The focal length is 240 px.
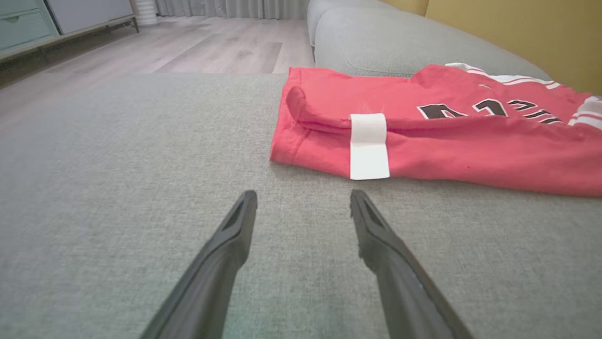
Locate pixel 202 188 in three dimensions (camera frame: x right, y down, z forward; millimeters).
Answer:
(-67, 13, 159)

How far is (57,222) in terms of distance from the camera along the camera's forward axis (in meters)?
0.139

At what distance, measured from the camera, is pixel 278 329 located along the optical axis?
102 millimetres

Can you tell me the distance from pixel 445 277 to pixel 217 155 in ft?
0.556

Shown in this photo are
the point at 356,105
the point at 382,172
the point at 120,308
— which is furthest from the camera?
the point at 356,105

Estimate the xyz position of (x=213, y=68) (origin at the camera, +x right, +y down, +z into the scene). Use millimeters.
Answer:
(-552, -637, 1511)

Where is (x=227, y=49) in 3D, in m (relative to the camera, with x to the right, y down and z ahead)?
(-0.579, -0.942, 1.878)

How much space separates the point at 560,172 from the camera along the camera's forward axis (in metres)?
0.156

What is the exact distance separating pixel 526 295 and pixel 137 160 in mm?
262

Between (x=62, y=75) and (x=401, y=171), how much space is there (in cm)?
201.7

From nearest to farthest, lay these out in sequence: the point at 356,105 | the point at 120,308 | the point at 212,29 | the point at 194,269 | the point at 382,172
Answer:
the point at 194,269, the point at 120,308, the point at 382,172, the point at 356,105, the point at 212,29

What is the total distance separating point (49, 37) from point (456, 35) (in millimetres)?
2280

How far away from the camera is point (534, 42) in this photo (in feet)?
2.174

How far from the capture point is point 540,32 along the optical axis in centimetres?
64.5

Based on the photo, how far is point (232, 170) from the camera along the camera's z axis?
0.173 m

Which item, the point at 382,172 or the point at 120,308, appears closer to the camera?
the point at 120,308

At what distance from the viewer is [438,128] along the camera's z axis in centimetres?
19.4

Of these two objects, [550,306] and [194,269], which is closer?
[194,269]

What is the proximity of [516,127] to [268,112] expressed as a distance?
0.225m

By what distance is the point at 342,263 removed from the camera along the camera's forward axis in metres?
0.123

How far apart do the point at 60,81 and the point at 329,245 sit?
1.904 metres

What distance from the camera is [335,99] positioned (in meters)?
0.265

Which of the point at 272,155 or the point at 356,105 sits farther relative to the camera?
the point at 356,105
